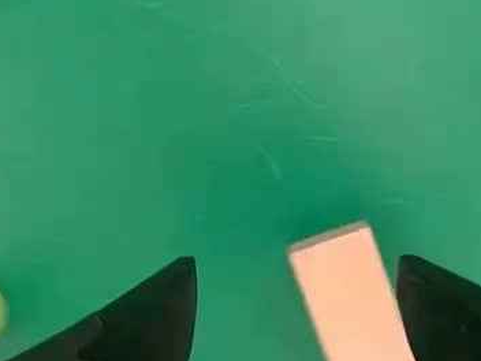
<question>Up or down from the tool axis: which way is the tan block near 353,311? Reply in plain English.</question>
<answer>To aim directly at the tan block near 353,311, the end effector must shift, in its own frame, down.</answer>
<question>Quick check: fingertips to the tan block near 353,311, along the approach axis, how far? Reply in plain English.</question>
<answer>Moving straight along its axis, the tool tip reaches the level of the tan block near 353,311 after 38 millimetres.</answer>
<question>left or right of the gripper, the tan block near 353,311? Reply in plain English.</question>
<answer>The tan block near 353,311 lies to the gripper's right.</answer>
